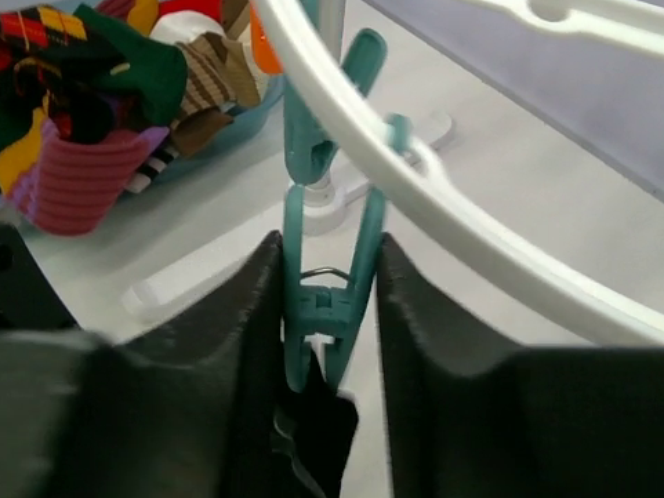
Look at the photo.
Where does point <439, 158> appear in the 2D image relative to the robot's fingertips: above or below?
above
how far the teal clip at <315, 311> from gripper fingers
2.4 cm
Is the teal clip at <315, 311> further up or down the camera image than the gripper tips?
down
